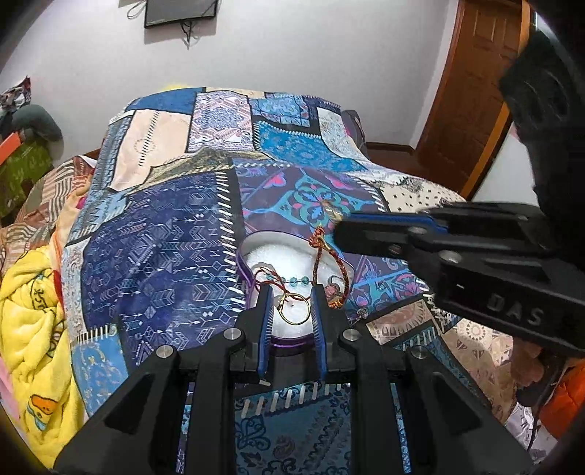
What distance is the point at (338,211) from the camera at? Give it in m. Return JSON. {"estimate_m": 0.264}
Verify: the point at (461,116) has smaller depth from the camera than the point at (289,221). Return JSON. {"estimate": false}
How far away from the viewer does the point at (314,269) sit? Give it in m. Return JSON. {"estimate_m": 0.190}
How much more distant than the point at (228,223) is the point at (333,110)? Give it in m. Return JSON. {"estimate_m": 0.487}
